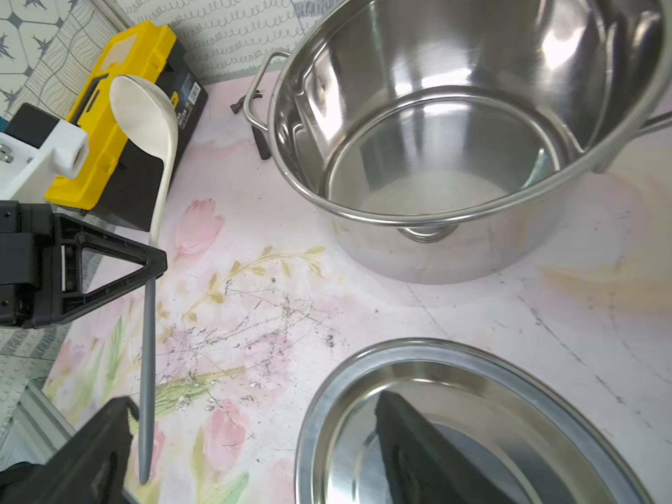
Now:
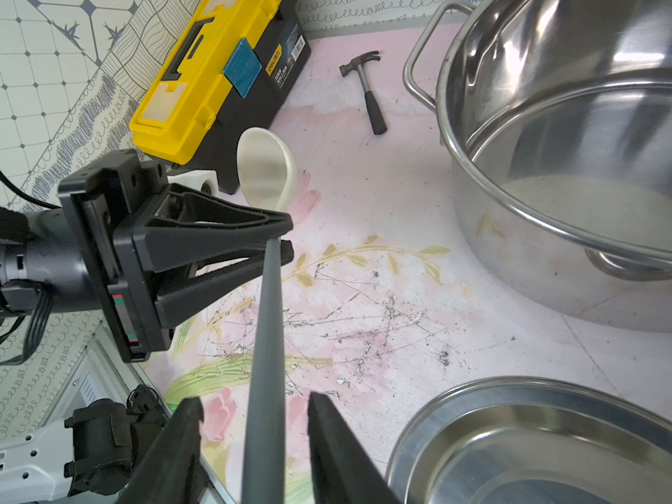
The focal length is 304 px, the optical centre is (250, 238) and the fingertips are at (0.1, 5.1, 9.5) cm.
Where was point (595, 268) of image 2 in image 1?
[410, 240]
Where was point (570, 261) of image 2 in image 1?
[394, 239]
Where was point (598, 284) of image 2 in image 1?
[417, 252]
